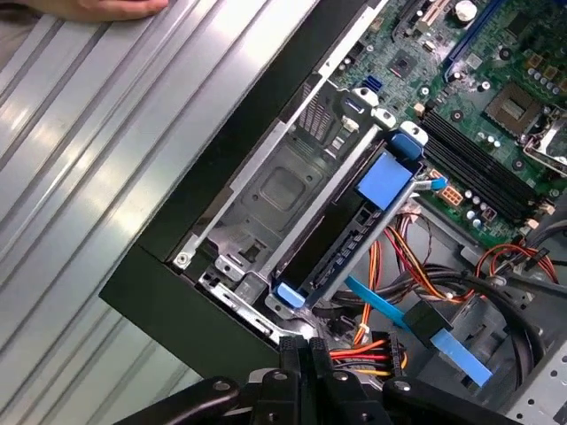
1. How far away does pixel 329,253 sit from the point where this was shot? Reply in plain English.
Along the camera's viewing axis, pixel 329,253 is 0.200 metres out.
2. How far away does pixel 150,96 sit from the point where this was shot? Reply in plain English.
Along the camera's viewing axis, pixel 150,96 is 0.354 metres out.
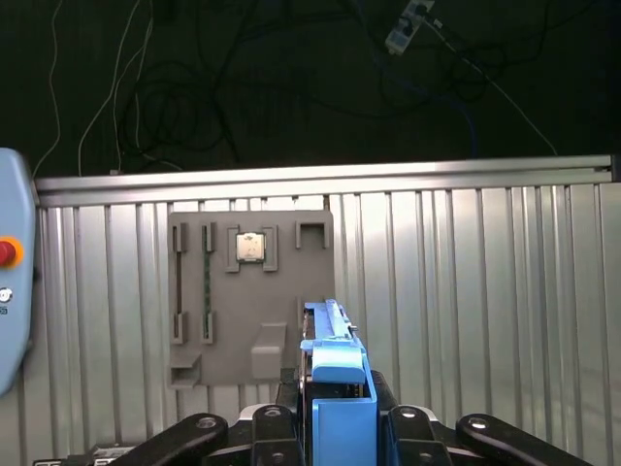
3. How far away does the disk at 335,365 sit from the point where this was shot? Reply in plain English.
Along the camera's viewing axis, the disk at 335,365 is 0.130 metres out.
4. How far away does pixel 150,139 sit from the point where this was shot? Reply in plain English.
Along the camera's viewing axis, pixel 150,139 is 1.323 metres out.
